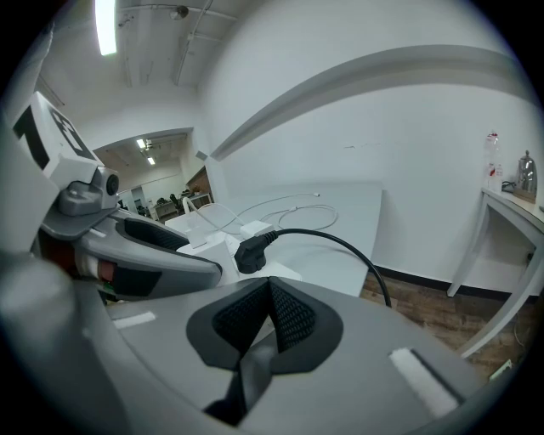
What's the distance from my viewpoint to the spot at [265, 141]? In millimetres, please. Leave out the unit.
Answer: 1282
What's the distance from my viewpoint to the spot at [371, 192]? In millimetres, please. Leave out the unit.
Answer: 441
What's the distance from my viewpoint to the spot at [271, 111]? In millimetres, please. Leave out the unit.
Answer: 1030
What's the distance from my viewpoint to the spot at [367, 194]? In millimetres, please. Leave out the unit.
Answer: 418
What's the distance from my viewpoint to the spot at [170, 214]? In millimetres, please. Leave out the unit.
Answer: 5535
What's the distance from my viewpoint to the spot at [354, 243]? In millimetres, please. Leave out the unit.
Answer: 188
